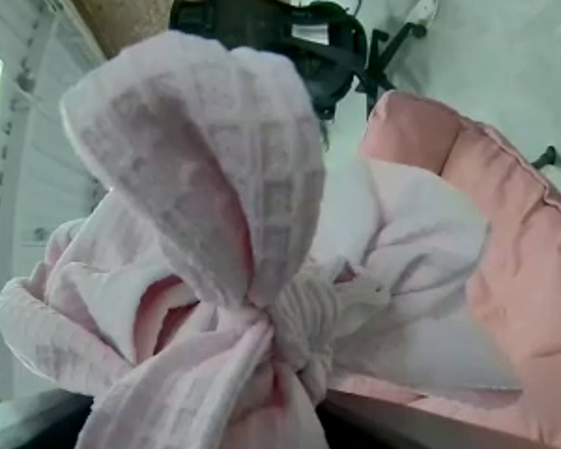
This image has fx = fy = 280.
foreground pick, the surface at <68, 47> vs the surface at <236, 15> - The surface at <236, 15>.
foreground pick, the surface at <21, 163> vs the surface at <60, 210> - The surface at <21, 163>.
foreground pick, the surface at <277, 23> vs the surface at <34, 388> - The surface at <277, 23>.
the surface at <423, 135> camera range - 0.53 m.
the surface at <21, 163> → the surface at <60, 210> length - 1.22 m.
